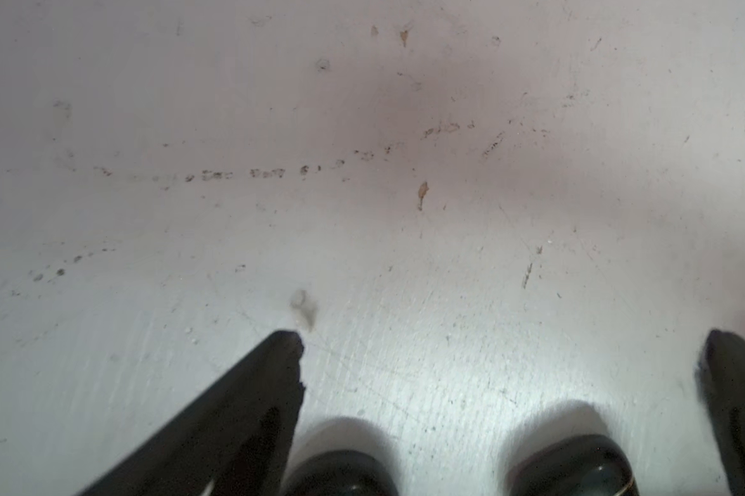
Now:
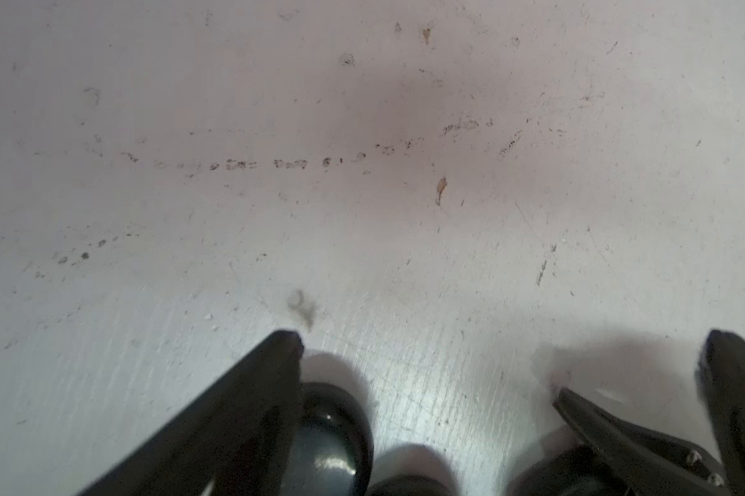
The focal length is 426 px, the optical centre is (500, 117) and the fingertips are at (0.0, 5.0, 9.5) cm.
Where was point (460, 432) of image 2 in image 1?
[447, 439]
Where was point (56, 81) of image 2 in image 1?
[23, 96]
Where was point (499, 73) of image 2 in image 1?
[480, 74]
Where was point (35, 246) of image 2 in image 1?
[10, 264]
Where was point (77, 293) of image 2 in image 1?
[54, 310]
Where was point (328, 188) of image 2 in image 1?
[306, 196]
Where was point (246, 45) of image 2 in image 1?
[218, 53]
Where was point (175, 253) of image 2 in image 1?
[153, 267]
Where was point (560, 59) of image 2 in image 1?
[542, 58]
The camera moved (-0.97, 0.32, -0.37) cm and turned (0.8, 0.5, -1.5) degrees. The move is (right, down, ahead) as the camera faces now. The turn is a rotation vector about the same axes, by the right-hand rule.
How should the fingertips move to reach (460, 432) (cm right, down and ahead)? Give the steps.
In image 1: (447, 439)
Lens distortion: small
With the camera's turn undone = (447, 439) rotated by (-0.8, -0.5, 1.5) degrees = (434, 447)
Disparity in x = 434 - 460 = -26 px
Pixels from centre = 434 - 500 = -66 px
Depth = (focal length * move right - pixels from centre * move ahead) / disparity = (426 * (-0.97) - (-66) * (-0.37)) / (-26) = (-413.22 - 24.42) / (-26) = -437.64 / (-26) = 16.8 cm
Right of the camera ≈ -1.6 cm
Down from the camera ≈ 11.7 cm
From the fingertips = (right, down, depth) - fingertips = (-1.6, 11.7, 16.8) - (0.0, 5.0, 9.5) = (-1.6, 6.7, 7.3) cm
Between the fingers? no
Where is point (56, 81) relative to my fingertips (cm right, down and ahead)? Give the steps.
In image 1: (23, 96)
Lens distortion: small
With the camera's turn undone = (23, 96) rotated by (-0.8, -0.5, 1.5) degrees = (16, 89)
Disparity in x = 16 - 56 = -40 px
Pixels from centre = 16 - 500 = -484 px
Depth = (focal length * move right - pixels from centre * move ahead) / disparity = (426 * (-0.97) - (-484) * (-0.37)) / (-40) = (-413.22 - 179.08) / (-40) = -592.3 / (-40) = 14.8 cm
Right of the camera = (x - centre x) * depth / focal length = (56 - 500) * 14.8 / 426 = -15.4 cm
Down from the camera = (y - centre y) * depth / focal length = (81 - 117) * 14.8 / 426 = -1.3 cm
From the fingertips = (right, down, depth) - fingertips = (-15.4, -1.3, 14.8) - (0.0, 5.0, 9.5) = (-15.4, -6.3, 5.3) cm
Between the fingers? no
